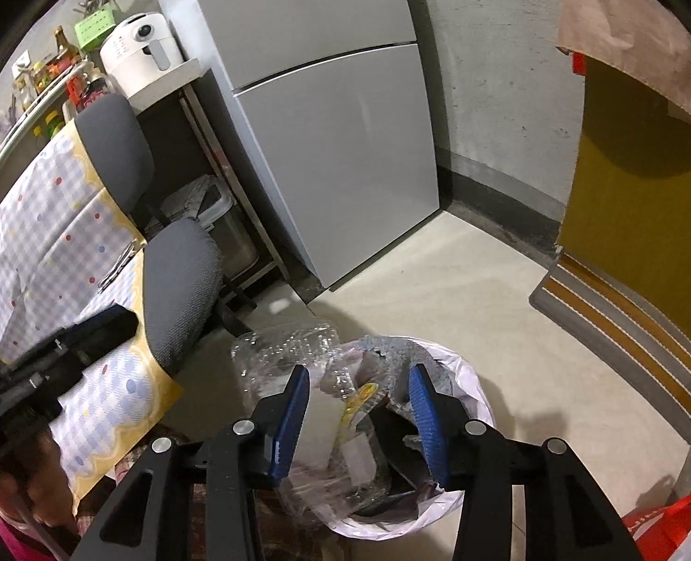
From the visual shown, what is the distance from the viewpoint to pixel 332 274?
33.07 inches

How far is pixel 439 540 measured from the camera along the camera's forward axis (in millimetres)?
365

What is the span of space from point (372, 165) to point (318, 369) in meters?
0.563

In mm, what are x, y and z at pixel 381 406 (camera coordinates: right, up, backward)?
(46, -162, -340)

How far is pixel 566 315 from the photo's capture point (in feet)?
1.939

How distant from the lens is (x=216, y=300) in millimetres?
293

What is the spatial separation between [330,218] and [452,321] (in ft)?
1.347

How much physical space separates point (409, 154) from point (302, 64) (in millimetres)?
410

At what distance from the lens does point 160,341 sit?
0.247 metres

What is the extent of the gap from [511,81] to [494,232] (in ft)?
1.667

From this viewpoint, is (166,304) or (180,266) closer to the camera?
(166,304)

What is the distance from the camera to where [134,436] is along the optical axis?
222 mm

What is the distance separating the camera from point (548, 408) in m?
0.472

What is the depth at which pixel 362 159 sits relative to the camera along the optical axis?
679 millimetres

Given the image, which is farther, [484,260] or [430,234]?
[430,234]

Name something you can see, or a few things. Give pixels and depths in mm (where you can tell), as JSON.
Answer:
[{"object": "striped mat", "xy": [632, 329]}, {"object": "checkered cloth", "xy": [54, 246]}, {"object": "clear plastic container", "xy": [285, 352]}, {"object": "mustard door", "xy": [641, 209]}, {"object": "red bag", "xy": [678, 537]}, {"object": "grey office chair", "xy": [179, 283], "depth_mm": 294}]

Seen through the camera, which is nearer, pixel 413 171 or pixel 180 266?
pixel 180 266

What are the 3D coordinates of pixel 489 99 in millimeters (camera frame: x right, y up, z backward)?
(387, 514, -599)
